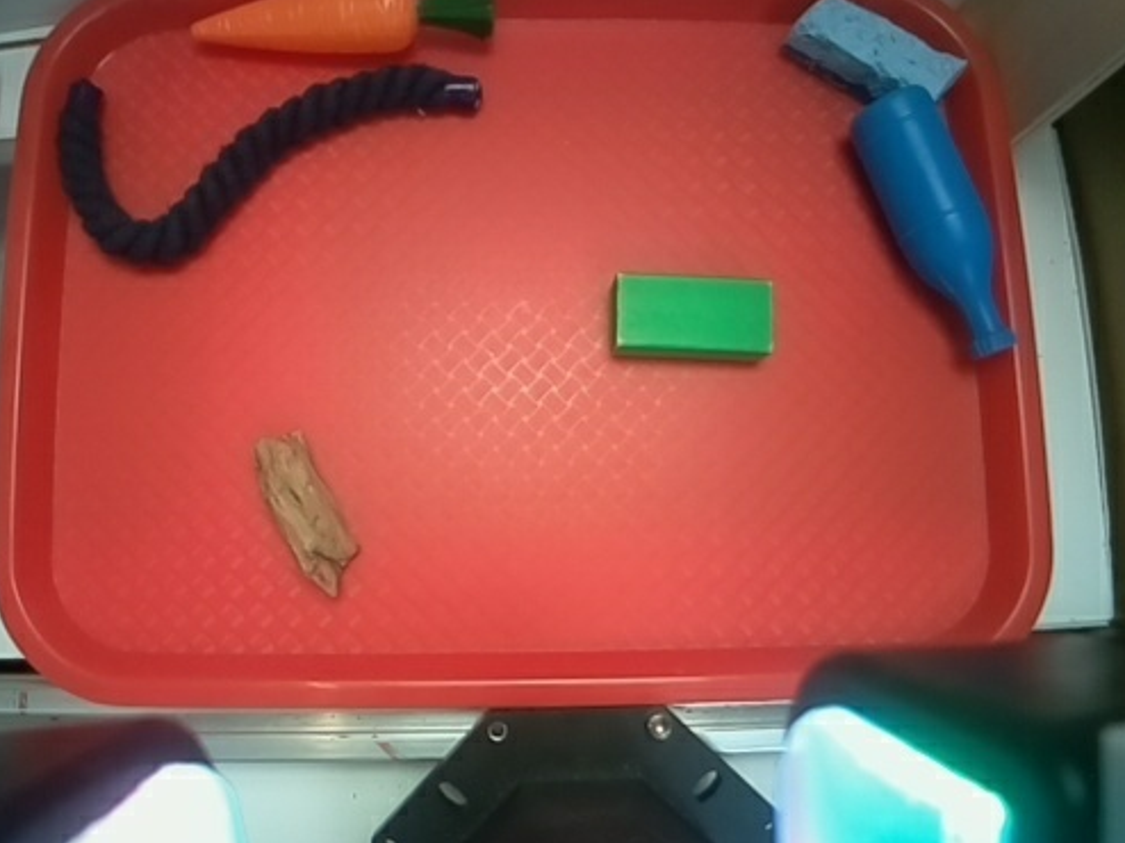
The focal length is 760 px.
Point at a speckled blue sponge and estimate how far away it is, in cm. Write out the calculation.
Pixel: (871, 44)
Edges: (803, 17), (945, 94)
Span in pixels = √((945 − 803)² + (94 − 17)²) = 162 px
True span ≈ 6.6 cm
Distance = focal length × true span / span in pixels = 760 × 6.6 / 162 = 31.0 cm
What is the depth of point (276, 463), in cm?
28.9
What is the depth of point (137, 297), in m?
0.304
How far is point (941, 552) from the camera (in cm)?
30.0
